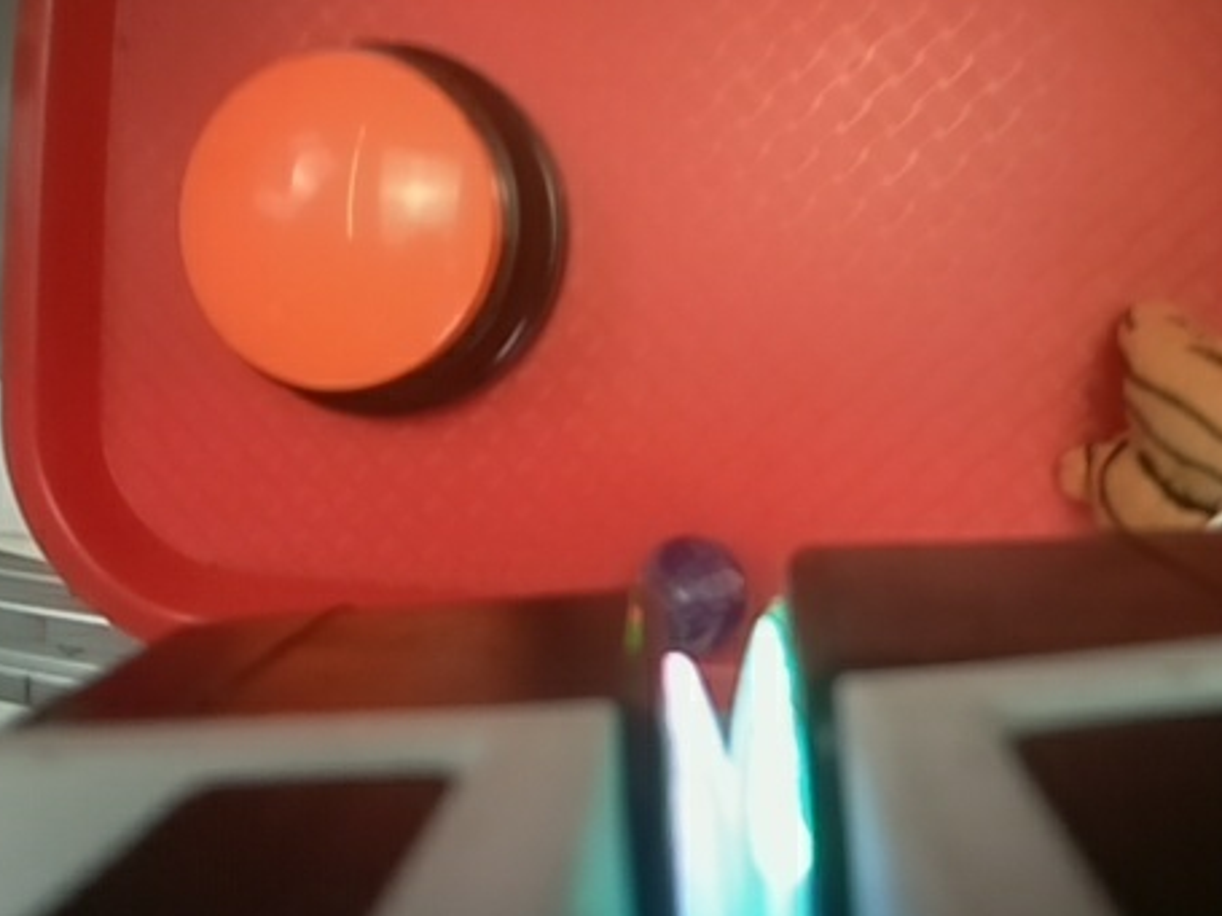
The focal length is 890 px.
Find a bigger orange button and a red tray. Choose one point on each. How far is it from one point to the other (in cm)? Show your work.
Bigger orange button: pixel (350, 226), depth ~ 17.1 cm
Red tray: pixel (922, 28), depth ~ 20.1 cm
Difference across the image ~ 12.8 cm
Depth difference = 20.1 - 17.1 = 3.0 cm
Distance = sqrt(difference across the image**2 + depth difference**2) = sqrt(12.8**2 + 3.0**2) = 13.1 cm
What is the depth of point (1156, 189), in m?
0.20
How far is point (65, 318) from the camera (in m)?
0.20
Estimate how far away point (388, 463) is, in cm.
21.1
